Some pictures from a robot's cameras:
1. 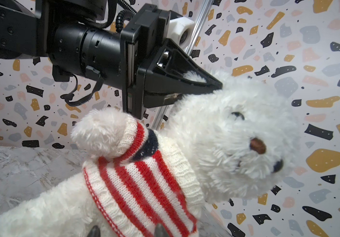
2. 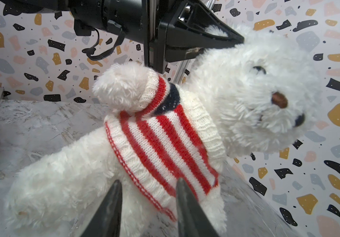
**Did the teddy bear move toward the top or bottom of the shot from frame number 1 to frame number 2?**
Top.

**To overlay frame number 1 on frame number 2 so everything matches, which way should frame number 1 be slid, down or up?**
Up.

